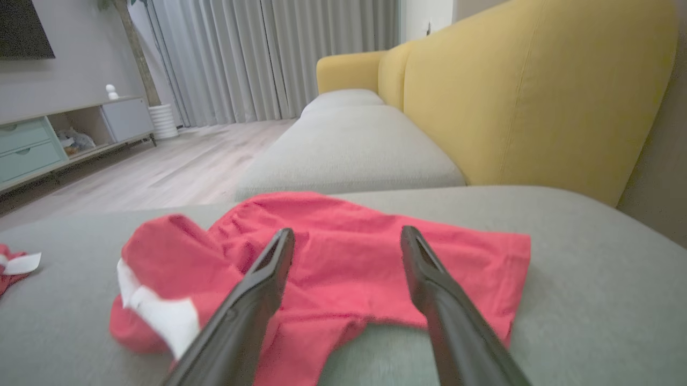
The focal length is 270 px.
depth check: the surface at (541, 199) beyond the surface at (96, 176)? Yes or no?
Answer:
no
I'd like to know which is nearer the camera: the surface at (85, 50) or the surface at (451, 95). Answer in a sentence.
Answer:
The nearer to the camera, of the surface at (85, 50) and the surface at (451, 95), is the surface at (451, 95).
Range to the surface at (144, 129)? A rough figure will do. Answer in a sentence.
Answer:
The camera is separated from the surface at (144, 129) by 98 inches.
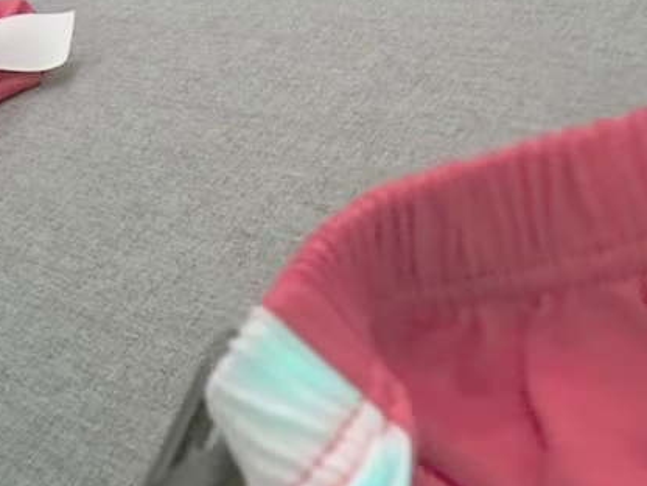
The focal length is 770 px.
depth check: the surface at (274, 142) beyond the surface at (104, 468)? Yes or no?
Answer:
yes
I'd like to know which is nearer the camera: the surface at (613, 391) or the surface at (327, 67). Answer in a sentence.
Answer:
The nearer to the camera, of the surface at (613, 391) and the surface at (327, 67), is the surface at (613, 391).
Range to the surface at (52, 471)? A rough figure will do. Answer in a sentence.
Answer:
The camera is separated from the surface at (52, 471) by 6 inches.
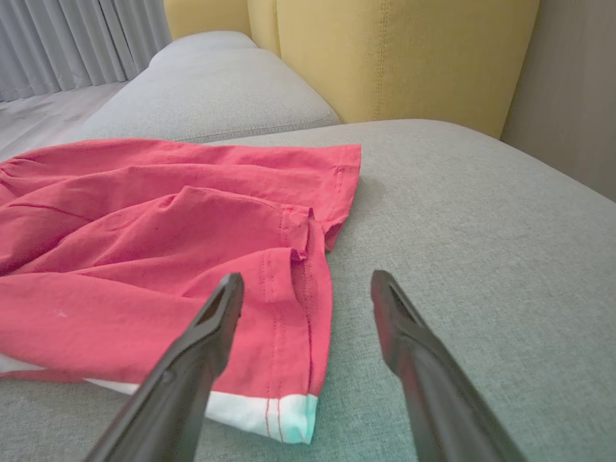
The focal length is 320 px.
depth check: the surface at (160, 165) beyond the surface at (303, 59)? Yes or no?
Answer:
no
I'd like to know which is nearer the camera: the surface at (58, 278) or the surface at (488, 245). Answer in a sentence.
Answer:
The nearer to the camera, of the surface at (58, 278) and the surface at (488, 245), is the surface at (58, 278).
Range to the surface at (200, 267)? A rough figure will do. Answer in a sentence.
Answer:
The camera is separated from the surface at (200, 267) by 8 inches.
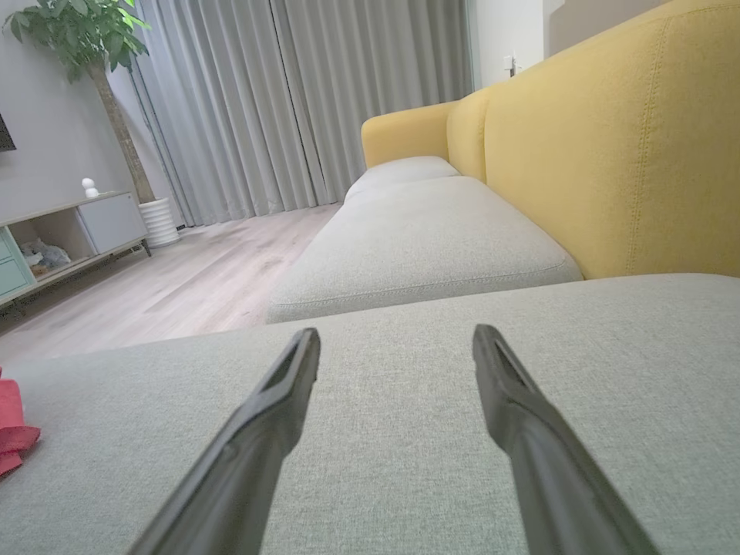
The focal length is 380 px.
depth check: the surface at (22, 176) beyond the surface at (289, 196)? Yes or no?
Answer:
no
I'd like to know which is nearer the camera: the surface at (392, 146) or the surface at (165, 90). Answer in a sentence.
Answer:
The nearer to the camera, of the surface at (392, 146) and the surface at (165, 90), is the surface at (392, 146).
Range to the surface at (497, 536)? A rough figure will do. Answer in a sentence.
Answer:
The camera is separated from the surface at (497, 536) by 7 inches.
